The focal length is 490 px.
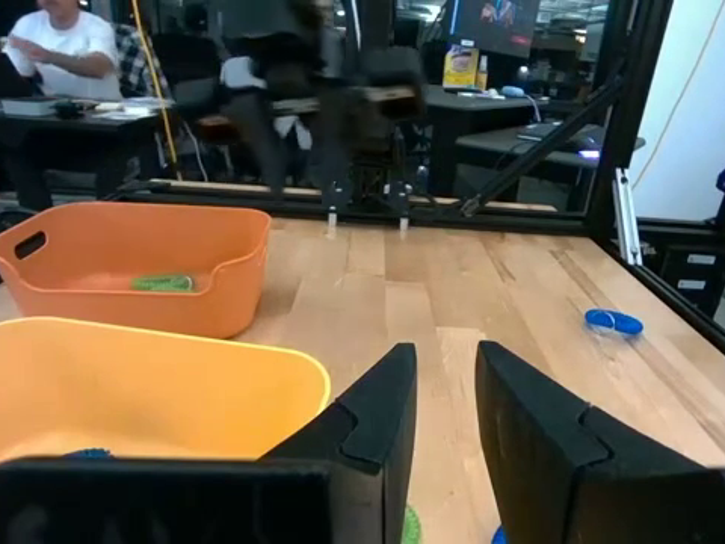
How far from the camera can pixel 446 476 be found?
29.5cm

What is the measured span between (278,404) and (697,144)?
3.278 meters

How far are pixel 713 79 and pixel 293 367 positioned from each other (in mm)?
3280

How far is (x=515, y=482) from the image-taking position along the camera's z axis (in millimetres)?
76

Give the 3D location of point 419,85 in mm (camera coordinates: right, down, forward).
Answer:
(41, -135, 351)

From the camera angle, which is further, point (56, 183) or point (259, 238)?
point (56, 183)

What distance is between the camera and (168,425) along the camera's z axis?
0.969 ft

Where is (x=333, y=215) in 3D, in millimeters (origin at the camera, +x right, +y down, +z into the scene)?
(-43, -87, 757)

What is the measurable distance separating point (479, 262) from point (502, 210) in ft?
0.636

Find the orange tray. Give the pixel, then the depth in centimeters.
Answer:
(123,265), 52.1 centimeters

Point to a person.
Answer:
[55, 38]

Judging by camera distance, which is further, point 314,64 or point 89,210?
point 89,210

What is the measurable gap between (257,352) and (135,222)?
1.012ft

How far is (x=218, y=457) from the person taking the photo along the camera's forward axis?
294 mm

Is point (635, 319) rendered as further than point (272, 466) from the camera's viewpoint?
Yes

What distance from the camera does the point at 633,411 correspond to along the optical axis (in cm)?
35.8

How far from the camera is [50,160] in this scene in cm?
209.8

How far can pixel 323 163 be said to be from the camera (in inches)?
14.15

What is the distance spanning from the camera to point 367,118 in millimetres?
378

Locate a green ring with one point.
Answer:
(160, 281)
